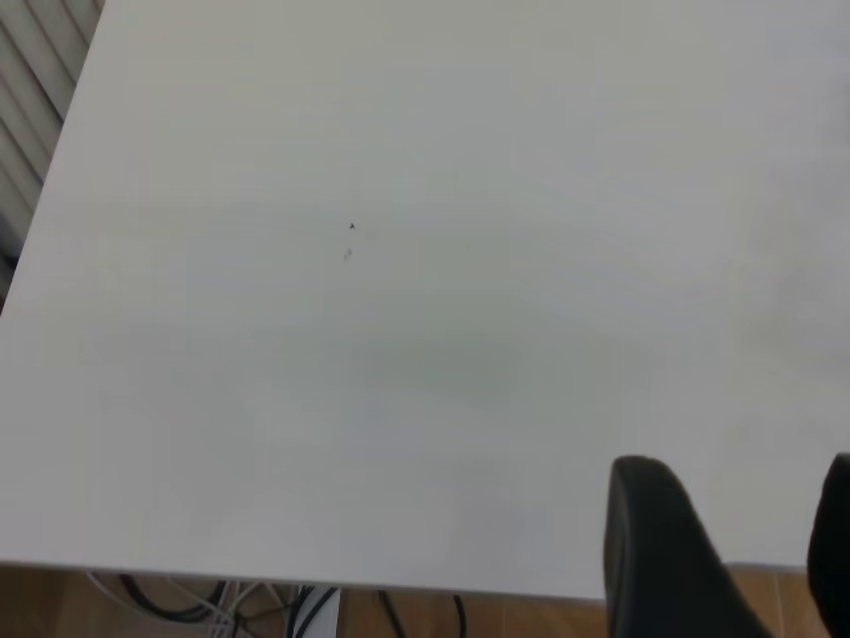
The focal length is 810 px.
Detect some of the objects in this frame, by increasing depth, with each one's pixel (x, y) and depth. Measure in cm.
1. white radiator: [44, 44], 75.9 cm
2. black cable: [197, 613], 117.5 cm

